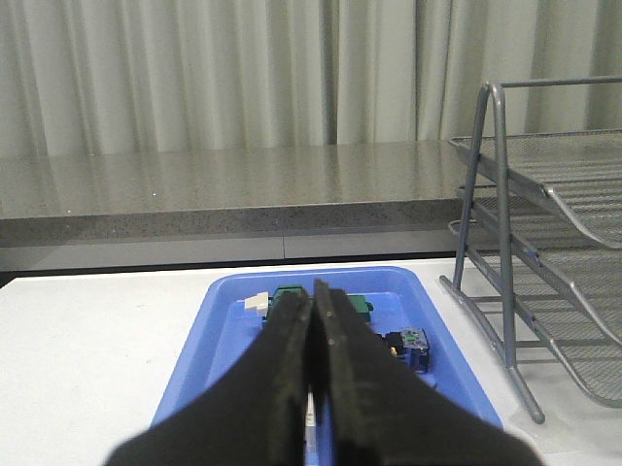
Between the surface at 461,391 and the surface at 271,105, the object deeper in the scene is the surface at 271,105.
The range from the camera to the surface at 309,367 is 10 centimeters.
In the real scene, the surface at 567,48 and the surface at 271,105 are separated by 76 centimeters, point to point.
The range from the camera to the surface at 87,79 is 120 centimeters.
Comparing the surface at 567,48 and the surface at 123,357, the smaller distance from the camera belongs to the surface at 123,357.
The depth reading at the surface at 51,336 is 57 centimeters.
